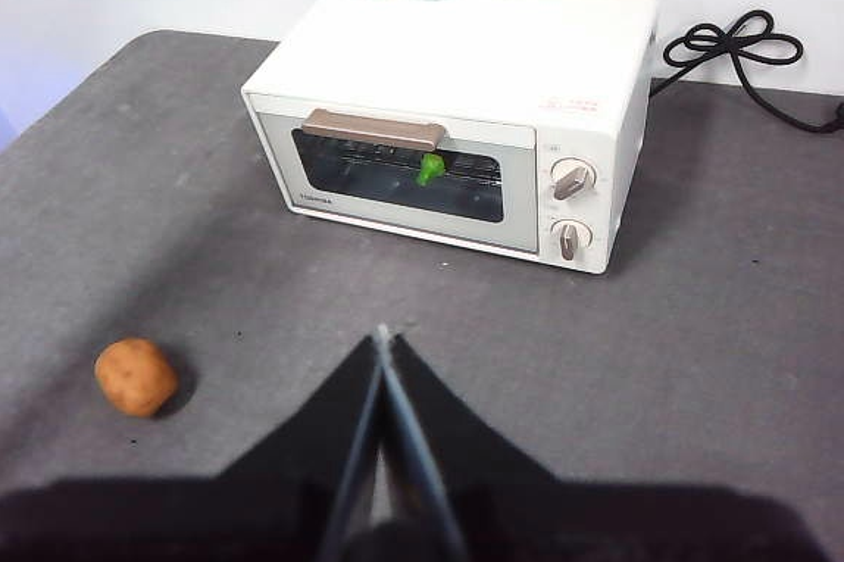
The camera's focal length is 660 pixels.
Edge to edge, how wide is the potato?
A: 83.7cm
B: 8.0cm
C: 38.3cm
D: 17.6cm

B

Can you tell how far the potato is from the camera?
A: 62.1cm
B: 126.8cm
C: 43.5cm
D: 88.8cm

A

